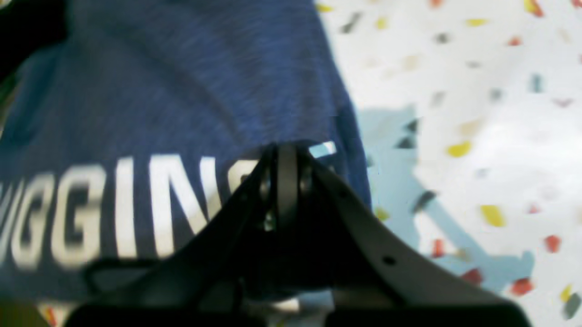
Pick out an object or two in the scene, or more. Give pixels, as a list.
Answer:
- fabric [282, 112]

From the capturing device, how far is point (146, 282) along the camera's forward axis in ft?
0.17

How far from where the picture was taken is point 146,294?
5.0 cm

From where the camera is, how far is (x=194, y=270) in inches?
2.23
